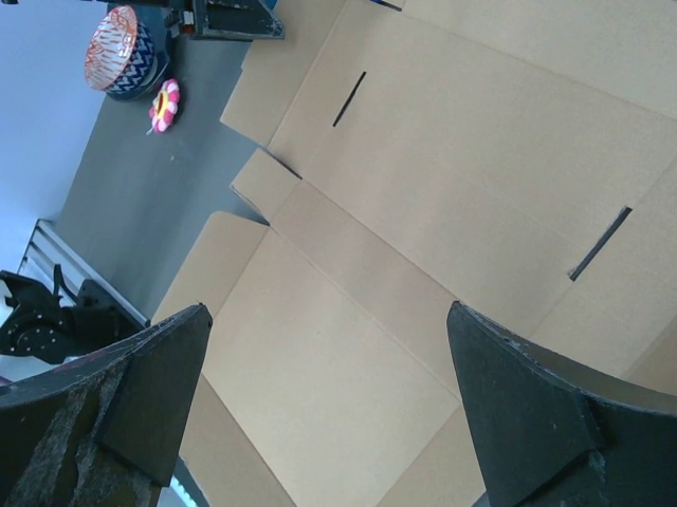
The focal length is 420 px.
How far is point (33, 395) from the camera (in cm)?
7.1
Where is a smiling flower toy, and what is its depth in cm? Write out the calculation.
Location: (165, 105)
Edges: (154, 130), (176, 80)
Size in the image = √((176 − 154)² + (130 − 80)²) = 55 px
Actual size ≈ 7.2 cm
Distance = focal length × actual size ÷ size in the image = 420 × 7.2 ÷ 55 = 55.0 cm
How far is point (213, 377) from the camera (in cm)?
45.0
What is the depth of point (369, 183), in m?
0.386
